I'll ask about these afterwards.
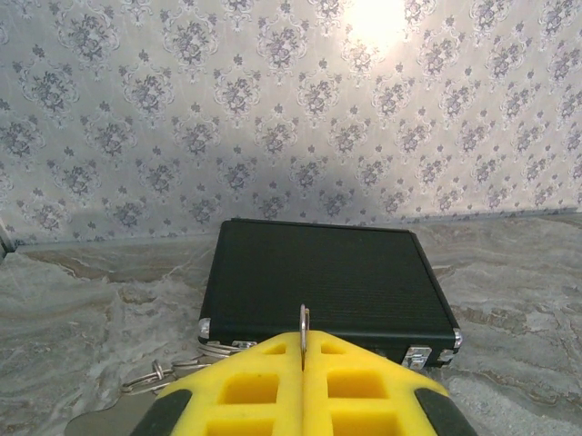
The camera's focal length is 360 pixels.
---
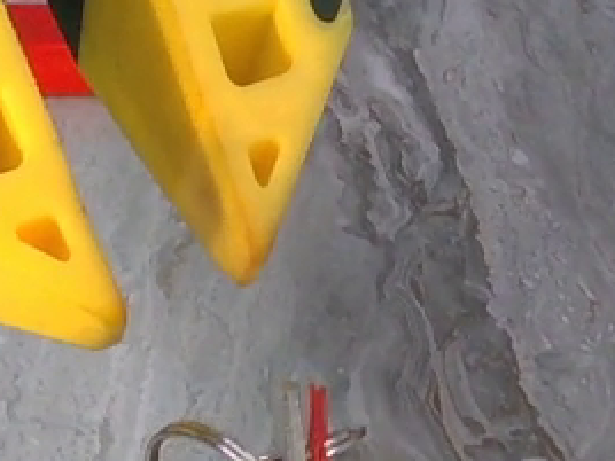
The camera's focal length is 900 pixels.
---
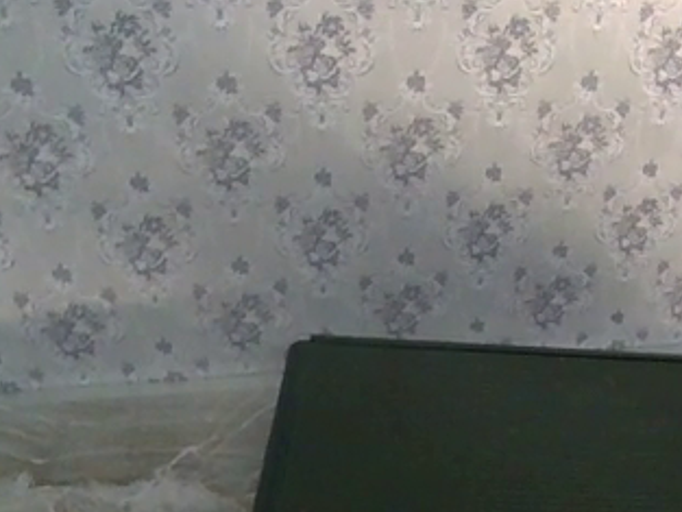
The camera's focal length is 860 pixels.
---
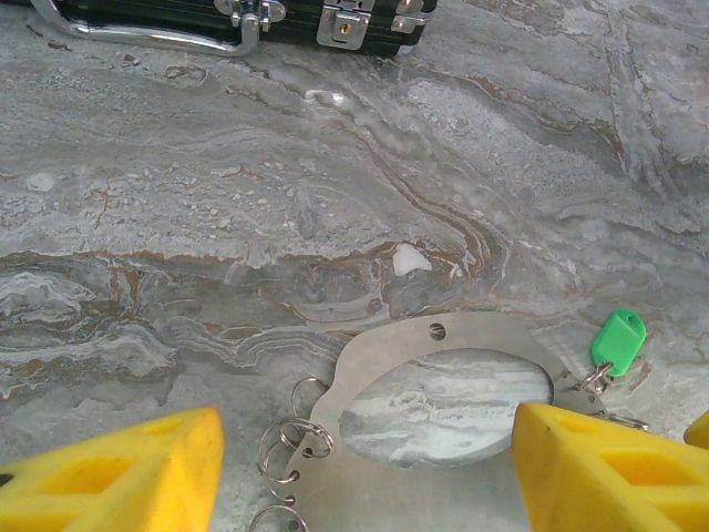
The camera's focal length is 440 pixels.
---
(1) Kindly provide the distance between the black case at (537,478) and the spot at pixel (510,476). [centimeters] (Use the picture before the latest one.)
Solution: 1.4 centimeters
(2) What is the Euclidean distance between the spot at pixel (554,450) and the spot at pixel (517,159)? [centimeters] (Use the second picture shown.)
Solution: 16.5 centimeters
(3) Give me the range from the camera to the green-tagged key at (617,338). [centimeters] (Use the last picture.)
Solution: 24.4 centimeters
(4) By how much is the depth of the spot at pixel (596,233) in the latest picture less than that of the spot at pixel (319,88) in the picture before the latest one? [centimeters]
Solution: 27.1 centimeters
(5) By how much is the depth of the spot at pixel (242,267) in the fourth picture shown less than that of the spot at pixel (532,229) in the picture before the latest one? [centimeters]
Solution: 40.6 centimeters
